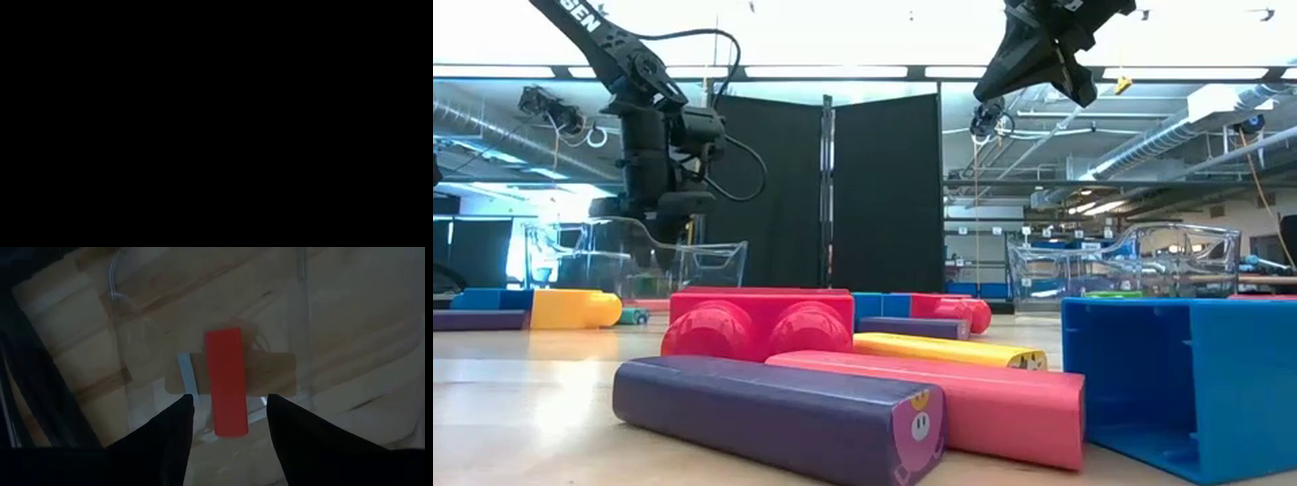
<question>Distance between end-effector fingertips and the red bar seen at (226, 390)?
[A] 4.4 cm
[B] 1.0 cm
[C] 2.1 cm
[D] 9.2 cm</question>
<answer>A</answer>
